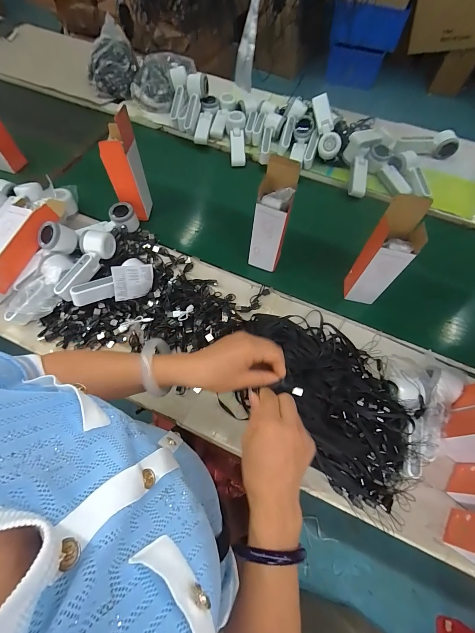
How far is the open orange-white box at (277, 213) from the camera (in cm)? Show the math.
Edge pixels: (284, 156), (257, 268)
Physical size ≈ 23.8 cm
Size in the image = sqrt((284 - 257)^2 + (268 - 156)^2) = 115 px
Focal length ≈ 290 px
Distance from the camera = focal length * physical size / size in the image = 290 * 23.8 / 115 = 60.0 cm
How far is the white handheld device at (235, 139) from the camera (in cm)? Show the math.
Edge pixels: (236, 110), (235, 167)
Physical size ≈ 17.0 cm
Size in the image = sqrt((236 - 235)^2 + (167 - 110)^2) = 57 px
Distance from the camera = focal length * physical size / size in the image = 290 * 17.0 / 57 = 86.5 cm
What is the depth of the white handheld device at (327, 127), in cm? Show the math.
Edge pixels: (323, 93), (331, 160)
Physical size ≈ 18.3 cm
Size in the image = sqrt((331 - 323)^2 + (160 - 93)^2) = 67 px
Distance from the camera = focal length * physical size / size in the image = 290 * 18.3 / 67 = 79.2 cm
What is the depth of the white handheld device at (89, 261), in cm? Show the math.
Edge pixels: (103, 230), (68, 301)
Physical size ≈ 17.1 cm
Size in the image = sqrt((103 - 68)^2 + (301 - 230)^2) = 79 px
Distance from the camera = focal length * physical size / size in the image = 290 * 17.1 / 79 = 62.8 cm
